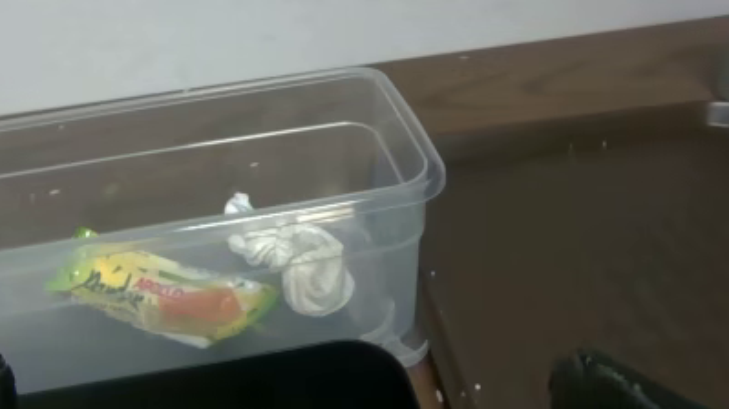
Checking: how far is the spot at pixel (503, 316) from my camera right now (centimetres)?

32.9 centimetres.

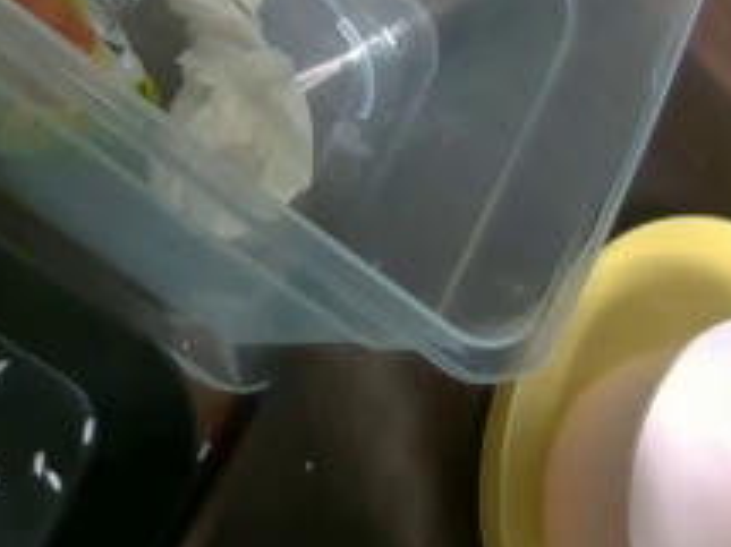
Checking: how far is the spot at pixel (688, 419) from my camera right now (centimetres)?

35.5 centimetres.

